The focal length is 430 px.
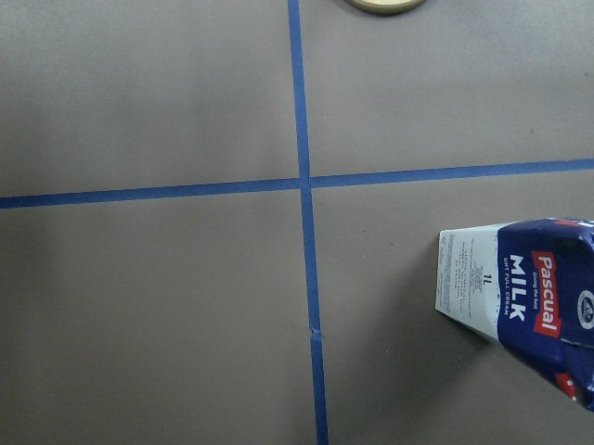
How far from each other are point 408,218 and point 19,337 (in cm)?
36.3

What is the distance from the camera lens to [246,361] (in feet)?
1.253

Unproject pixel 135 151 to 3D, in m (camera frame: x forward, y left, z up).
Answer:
(0.385, 0.144, 0.066)

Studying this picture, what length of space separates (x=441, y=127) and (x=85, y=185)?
1.052 ft

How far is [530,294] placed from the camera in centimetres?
24.7

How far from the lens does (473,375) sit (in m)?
0.381

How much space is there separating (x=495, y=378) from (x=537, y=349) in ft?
0.541

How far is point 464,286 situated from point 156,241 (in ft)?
0.850

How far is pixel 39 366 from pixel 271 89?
0.322 m

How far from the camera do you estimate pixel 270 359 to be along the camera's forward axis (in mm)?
382

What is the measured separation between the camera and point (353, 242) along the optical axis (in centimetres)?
38.3

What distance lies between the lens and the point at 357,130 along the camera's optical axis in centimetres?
38.4

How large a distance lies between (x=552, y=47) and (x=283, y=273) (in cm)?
31.4

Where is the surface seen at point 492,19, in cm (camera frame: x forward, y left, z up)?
(38.5, -17.4, 18.4)

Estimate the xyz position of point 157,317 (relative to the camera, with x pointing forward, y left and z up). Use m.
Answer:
(0.383, 0.124, -0.082)

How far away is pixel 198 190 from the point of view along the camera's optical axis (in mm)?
384

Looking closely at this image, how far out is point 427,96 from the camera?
0.384 meters

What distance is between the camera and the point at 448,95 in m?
0.384
